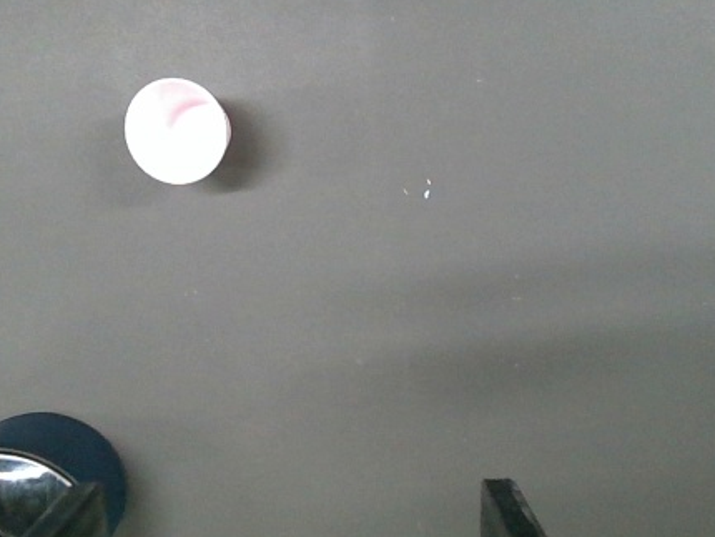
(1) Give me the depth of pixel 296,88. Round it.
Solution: 0.55 m.
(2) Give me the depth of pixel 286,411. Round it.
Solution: 0.61 m.
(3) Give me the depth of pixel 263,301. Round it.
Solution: 0.59 m.
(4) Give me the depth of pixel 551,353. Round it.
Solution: 0.61 m.
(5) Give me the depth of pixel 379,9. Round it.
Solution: 0.53 m.
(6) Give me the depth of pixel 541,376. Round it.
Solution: 0.61 m.
